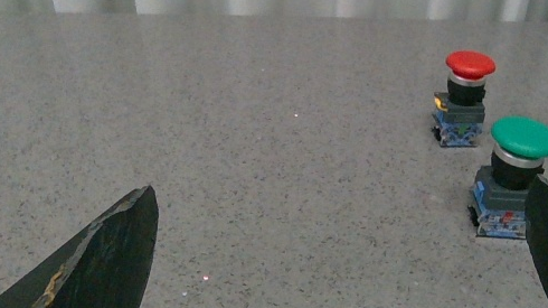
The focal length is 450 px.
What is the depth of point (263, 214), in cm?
31.0
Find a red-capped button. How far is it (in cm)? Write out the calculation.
Position in the image: (470, 65)
Opposite edges: (447, 65), (494, 65)
Apparent size = 494 − 447 = 47 px
Real size ≈ 3.6 cm
Distance from the camera = focal length × real size / apparent size = 450 × 3.6 / 47 = 34.5 cm
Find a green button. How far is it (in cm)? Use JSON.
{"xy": [522, 136], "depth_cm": 26.5}
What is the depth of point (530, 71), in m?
0.517
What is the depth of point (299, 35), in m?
0.609
